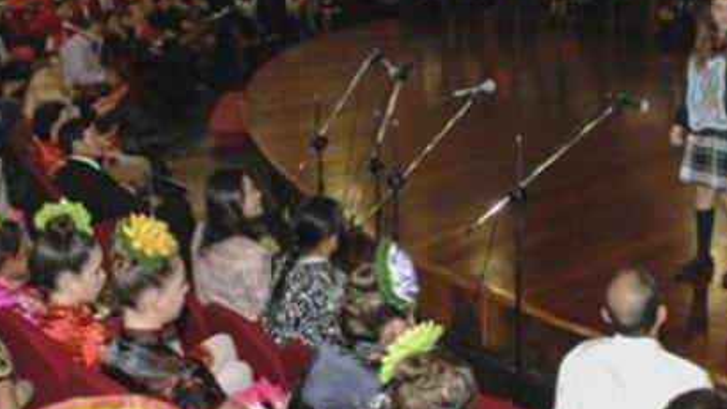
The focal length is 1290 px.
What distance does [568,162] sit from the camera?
795 cm

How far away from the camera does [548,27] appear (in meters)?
14.7

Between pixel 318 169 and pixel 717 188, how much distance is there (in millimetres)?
2622

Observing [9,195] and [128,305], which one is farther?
[9,195]

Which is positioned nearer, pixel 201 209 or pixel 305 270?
pixel 305 270

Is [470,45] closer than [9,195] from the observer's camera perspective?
No

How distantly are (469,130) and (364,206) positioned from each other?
2.05m

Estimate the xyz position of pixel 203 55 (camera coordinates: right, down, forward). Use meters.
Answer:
(-1.55, -1.45, 12.82)

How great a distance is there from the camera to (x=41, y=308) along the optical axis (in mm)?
3770

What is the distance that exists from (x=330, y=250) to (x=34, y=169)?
267cm

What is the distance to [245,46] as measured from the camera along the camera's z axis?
13732 millimetres

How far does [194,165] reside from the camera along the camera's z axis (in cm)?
940

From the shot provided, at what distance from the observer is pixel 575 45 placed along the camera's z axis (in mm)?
13194

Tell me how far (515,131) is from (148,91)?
3.73 metres

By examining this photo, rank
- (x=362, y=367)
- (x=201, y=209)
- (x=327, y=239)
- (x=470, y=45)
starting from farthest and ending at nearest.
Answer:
(x=470, y=45)
(x=201, y=209)
(x=327, y=239)
(x=362, y=367)

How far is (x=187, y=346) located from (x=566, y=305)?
191 cm

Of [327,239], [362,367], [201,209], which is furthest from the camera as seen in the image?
[201,209]

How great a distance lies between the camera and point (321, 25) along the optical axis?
15.6m

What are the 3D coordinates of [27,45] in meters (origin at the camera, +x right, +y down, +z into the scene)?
(-2.43, -1.16, 9.72)

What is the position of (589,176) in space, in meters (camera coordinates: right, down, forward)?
(1.35, -0.17, 7.62)

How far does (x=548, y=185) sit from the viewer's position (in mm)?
7436

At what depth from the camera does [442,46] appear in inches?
520

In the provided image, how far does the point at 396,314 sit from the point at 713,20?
309 cm
